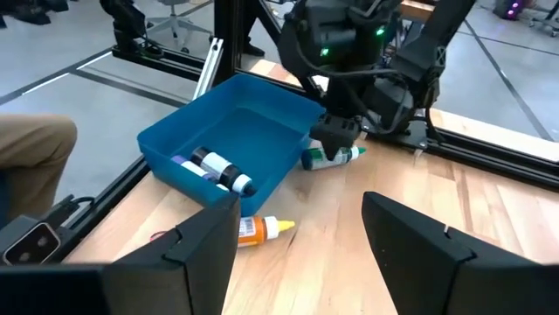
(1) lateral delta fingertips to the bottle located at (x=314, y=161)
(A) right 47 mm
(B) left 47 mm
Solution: A
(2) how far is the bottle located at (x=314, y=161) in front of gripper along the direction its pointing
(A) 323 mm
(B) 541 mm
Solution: A
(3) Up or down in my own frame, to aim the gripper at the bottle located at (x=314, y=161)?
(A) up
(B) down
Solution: B
